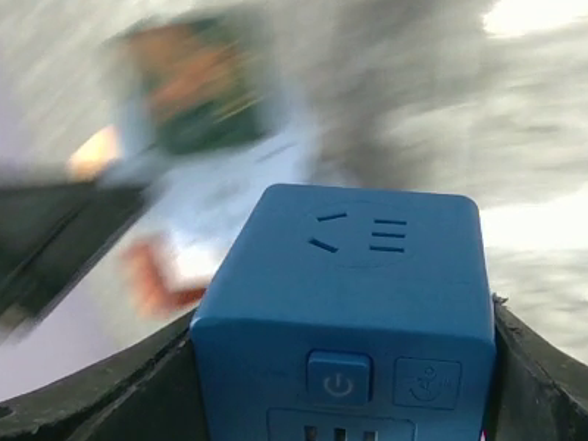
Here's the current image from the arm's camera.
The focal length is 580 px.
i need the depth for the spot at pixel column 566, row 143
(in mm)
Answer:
257 millimeters
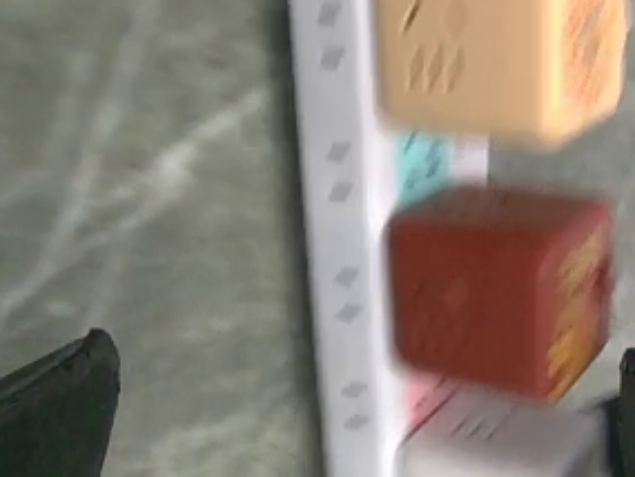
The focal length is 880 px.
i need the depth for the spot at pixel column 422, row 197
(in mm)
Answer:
289 millimeters
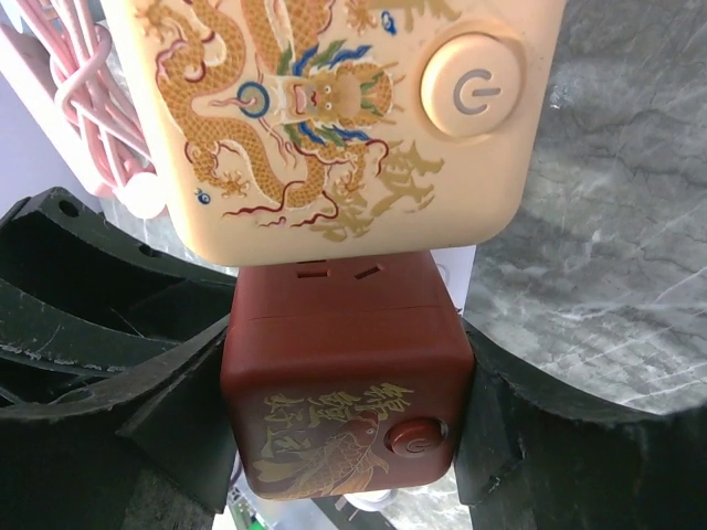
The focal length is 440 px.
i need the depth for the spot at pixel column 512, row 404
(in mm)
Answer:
73 millimeters
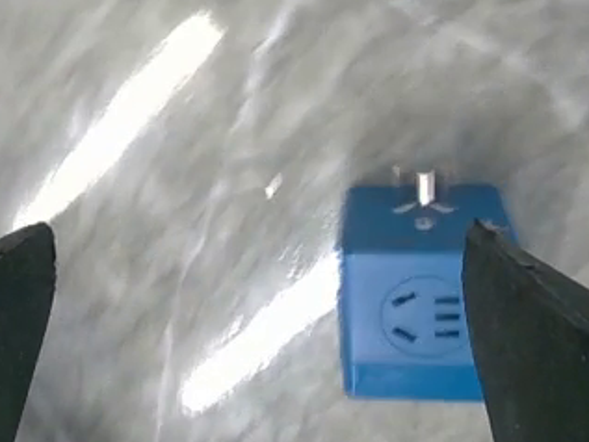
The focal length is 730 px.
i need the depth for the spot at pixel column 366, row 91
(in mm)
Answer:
280 millimeters
